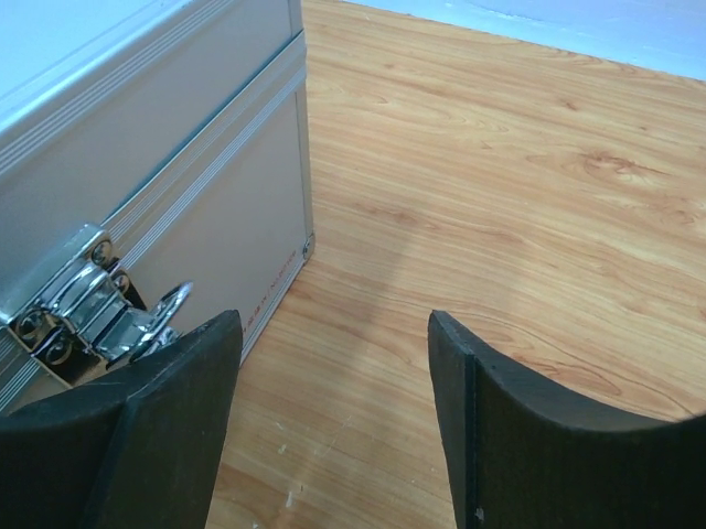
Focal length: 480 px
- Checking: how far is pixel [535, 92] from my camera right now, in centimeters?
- 38.5 centimeters.
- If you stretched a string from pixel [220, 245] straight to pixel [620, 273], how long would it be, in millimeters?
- 225 millimeters.
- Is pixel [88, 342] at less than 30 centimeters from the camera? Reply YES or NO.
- YES.
